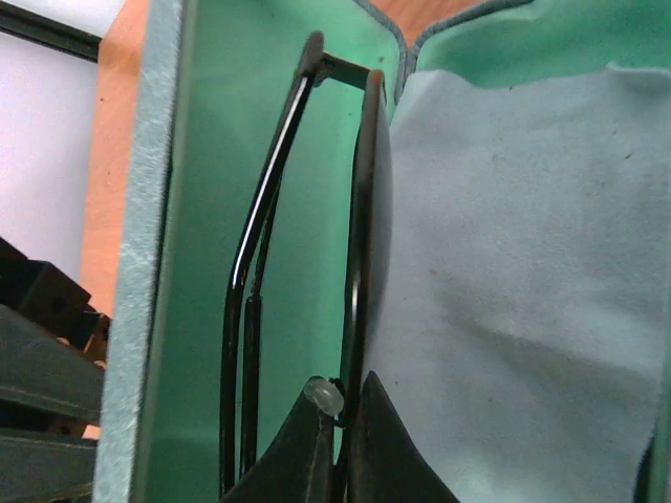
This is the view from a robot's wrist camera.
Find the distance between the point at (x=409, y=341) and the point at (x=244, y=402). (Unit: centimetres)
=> 4.9 centimetres
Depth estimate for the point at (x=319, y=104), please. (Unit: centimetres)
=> 11.1 centimetres
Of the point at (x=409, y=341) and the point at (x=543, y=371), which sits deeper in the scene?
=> the point at (x=409, y=341)
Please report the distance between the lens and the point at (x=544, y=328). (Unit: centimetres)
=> 9.2 centimetres
